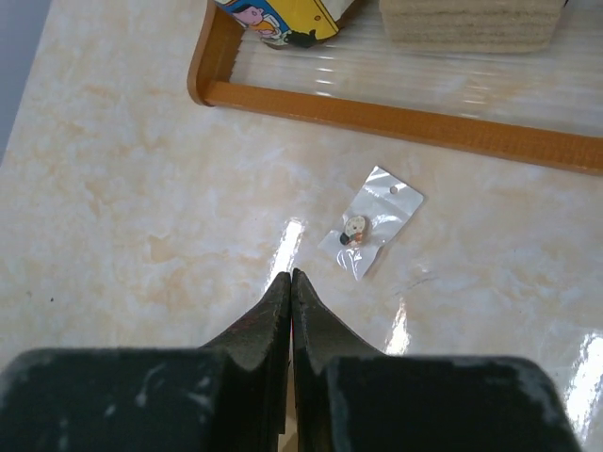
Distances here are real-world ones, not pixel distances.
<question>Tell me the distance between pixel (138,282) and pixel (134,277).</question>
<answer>0.3 in</answer>
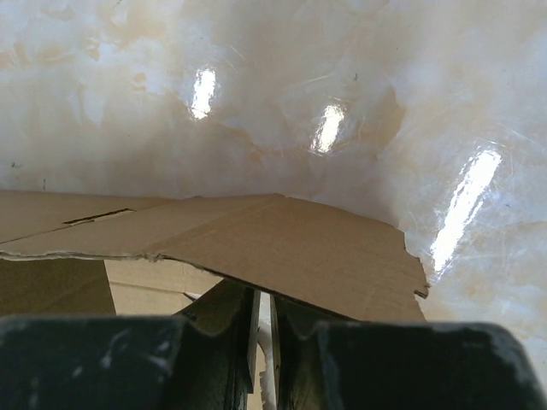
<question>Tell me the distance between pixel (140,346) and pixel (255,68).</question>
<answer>4.8 in</answer>
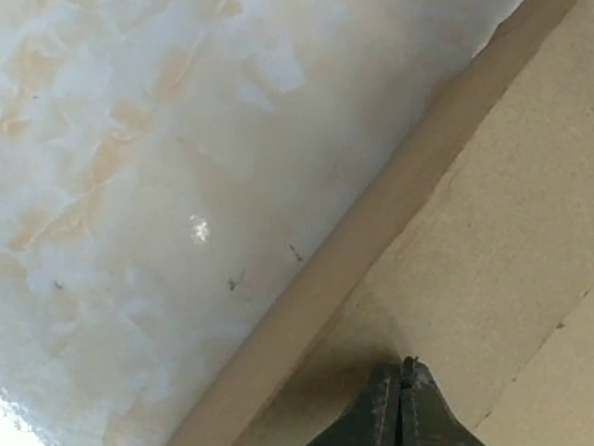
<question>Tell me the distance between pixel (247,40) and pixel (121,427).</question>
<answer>5.3 in</answer>
